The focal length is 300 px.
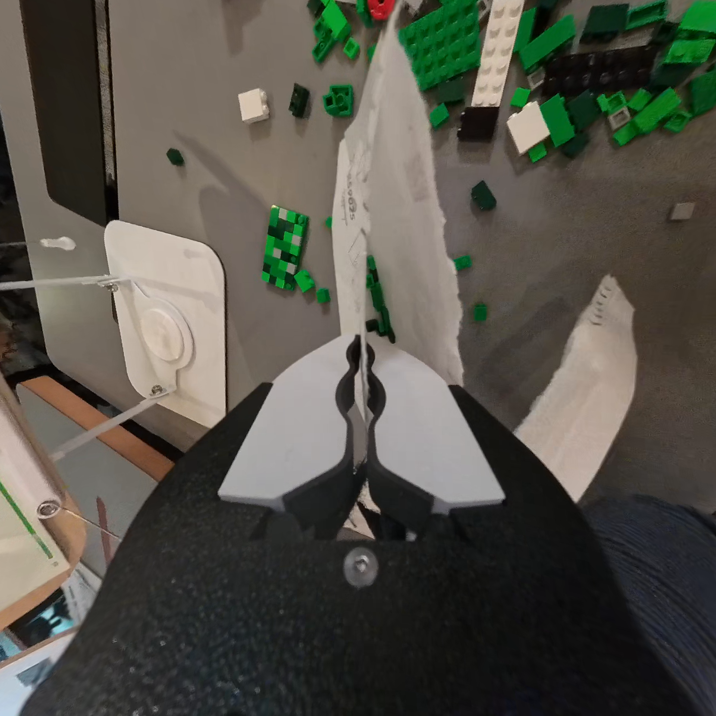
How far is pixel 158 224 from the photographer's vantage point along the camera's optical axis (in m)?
0.306

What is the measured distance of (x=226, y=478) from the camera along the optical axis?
67 mm

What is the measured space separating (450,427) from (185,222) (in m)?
0.324

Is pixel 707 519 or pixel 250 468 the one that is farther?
pixel 707 519

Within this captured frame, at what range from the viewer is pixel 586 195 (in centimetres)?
17.8

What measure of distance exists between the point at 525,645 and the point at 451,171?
231mm

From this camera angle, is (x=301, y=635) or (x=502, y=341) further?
(x=502, y=341)

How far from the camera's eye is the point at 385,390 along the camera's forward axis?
93 millimetres

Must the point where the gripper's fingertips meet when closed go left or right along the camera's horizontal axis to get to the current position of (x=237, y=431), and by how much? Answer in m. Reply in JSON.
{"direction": "left", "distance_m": 0.032}

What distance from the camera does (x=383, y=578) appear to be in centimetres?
4.8

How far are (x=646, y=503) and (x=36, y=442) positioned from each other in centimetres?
44.3

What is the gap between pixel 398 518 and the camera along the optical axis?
7.3 cm

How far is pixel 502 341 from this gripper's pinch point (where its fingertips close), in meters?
0.134

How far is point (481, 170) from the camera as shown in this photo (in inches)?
7.60

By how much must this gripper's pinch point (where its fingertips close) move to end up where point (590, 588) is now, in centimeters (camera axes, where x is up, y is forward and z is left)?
(-4.8, -9.3, -3.9)

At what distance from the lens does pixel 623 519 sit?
189 millimetres

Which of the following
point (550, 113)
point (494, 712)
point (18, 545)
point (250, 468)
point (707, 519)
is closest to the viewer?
point (494, 712)

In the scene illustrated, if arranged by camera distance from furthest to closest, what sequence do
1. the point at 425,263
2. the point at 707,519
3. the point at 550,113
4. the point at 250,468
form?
the point at 707,519 → the point at 550,113 → the point at 425,263 → the point at 250,468

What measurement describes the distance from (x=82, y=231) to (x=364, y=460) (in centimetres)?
41.9

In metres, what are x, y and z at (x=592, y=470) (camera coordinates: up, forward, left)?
(-0.044, 0.117, -0.092)

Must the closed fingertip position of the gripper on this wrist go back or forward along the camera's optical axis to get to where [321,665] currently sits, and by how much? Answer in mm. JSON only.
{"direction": "back", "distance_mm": 104}

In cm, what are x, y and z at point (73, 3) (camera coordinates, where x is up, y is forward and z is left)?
(30.2, 25.6, 24.2)

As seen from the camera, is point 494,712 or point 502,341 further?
point 502,341

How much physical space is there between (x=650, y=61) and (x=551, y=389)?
0.562 ft

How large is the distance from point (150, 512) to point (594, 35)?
268mm

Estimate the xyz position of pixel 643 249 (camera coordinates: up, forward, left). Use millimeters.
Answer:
(64, 177, -168)

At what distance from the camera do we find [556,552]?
5.5cm
